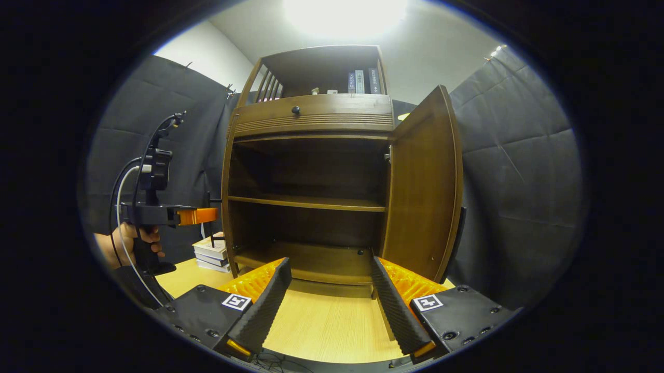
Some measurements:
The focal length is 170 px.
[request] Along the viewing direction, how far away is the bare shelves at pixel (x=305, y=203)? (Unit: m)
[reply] Around 0.435 m.
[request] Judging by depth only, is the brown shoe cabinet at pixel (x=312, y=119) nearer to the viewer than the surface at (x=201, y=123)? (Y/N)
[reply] Y
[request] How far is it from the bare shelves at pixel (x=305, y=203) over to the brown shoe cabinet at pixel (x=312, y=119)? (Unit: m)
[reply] Just about 0.262 m.
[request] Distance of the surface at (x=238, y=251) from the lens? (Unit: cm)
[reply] That's 51.1 cm.
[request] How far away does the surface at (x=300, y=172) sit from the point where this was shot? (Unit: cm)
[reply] Looks like 73.9 cm.
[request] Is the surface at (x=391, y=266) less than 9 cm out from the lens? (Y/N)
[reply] N
